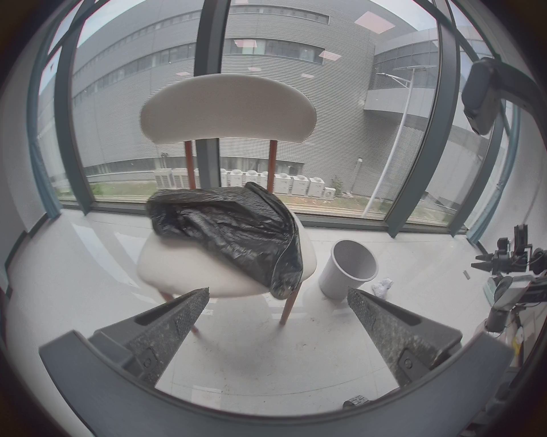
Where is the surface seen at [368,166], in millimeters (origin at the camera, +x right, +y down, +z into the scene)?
(659, -358, 874)

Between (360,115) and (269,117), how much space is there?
0.708 metres

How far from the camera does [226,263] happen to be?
0.886 ft

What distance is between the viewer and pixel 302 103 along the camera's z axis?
1.067 feet

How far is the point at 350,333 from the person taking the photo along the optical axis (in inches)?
20.20

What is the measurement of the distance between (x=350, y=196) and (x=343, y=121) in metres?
0.534

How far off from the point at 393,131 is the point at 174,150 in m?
1.416

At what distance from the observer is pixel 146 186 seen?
0.902m

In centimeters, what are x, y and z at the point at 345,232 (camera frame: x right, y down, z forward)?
(56.4, 10.2, 107.3)

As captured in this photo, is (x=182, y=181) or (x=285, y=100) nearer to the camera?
(x=285, y=100)

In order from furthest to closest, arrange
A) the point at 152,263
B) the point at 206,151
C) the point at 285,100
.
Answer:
the point at 206,151 > the point at 285,100 > the point at 152,263

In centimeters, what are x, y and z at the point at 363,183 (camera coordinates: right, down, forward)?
(65.5, -25.3, 95.2)

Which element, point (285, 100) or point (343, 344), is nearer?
point (285, 100)

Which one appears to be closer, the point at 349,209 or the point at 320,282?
the point at 320,282

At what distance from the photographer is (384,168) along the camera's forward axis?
875mm

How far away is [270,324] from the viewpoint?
540mm

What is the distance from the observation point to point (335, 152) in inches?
32.44

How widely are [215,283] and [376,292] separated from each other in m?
0.853

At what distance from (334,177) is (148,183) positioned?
1.338 metres

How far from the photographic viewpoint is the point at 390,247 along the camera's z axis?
97.9 centimetres

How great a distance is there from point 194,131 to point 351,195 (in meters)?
1.047

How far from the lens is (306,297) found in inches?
25.64

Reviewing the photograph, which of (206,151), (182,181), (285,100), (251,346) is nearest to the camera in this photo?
(285,100)
